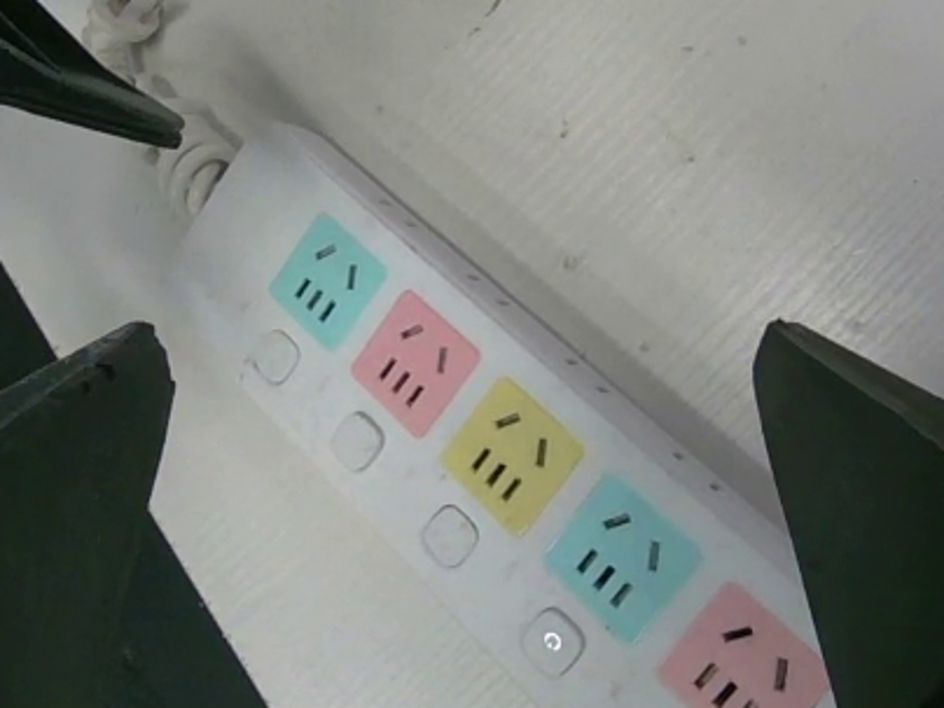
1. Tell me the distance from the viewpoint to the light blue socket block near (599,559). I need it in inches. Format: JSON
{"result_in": 10.8}
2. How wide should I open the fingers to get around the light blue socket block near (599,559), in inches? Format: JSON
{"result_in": 1.3}
